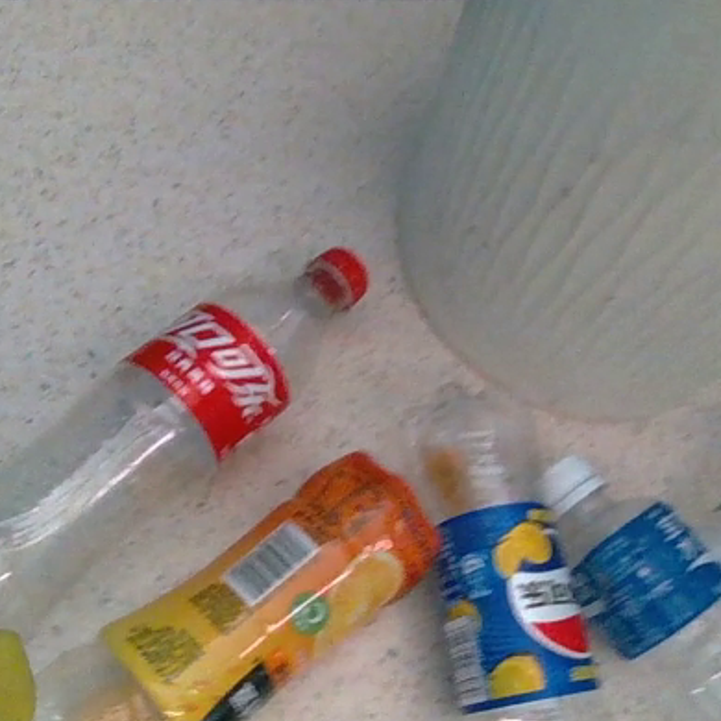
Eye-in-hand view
In standard image coordinates, where y grows downward, which of the yellow-orange label near (342, 548) or the red label near (211, 357) has the smaller y value?
the red label
Taking image rows numbered from the top, is the row of the yellow-orange label near (342, 548) minus the row of the red label near (211, 357) negative or positive?
positive
If the robot finishes with the red label near (211, 357) and moves on to the yellow-orange label near (342, 548), is its sideways motion in the image to the right or left?
right
Which direction of camera yaw, left or right, would bring the red label near (211, 357) closer to the middle of the image?
left
